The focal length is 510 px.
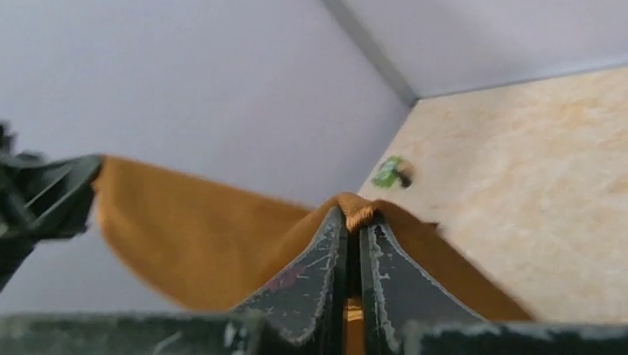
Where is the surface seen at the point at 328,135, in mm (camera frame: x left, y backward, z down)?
(-35, -1120, -94)

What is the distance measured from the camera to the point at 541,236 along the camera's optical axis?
2.222ft

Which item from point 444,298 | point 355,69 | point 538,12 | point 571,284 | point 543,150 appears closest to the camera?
point 444,298

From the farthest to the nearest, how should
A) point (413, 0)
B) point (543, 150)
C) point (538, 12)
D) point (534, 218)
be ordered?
point (413, 0)
point (538, 12)
point (543, 150)
point (534, 218)

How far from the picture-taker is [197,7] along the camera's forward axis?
0.966 metres

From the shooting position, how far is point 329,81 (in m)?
1.125

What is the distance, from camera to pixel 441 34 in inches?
40.14

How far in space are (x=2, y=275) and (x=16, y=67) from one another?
0.433 metres

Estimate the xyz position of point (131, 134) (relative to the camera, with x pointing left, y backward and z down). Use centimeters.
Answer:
(31.0, -90.8, -7.6)

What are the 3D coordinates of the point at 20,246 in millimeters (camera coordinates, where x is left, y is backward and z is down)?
(264, -494, 61)

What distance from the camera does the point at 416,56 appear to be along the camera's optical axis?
3.686 ft

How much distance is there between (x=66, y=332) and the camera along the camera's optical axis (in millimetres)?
35

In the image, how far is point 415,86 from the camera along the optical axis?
3.964 ft

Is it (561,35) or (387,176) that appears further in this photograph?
(387,176)

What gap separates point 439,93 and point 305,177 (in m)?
0.375

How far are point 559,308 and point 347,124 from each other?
2.172ft

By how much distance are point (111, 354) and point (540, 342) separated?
0.027m

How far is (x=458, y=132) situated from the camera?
0.986 meters

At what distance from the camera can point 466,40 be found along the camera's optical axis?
3.241 feet

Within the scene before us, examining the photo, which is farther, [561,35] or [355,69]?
[355,69]

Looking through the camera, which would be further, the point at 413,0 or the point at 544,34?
the point at 413,0

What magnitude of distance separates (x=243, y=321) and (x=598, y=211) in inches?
28.05

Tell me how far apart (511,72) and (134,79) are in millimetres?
715
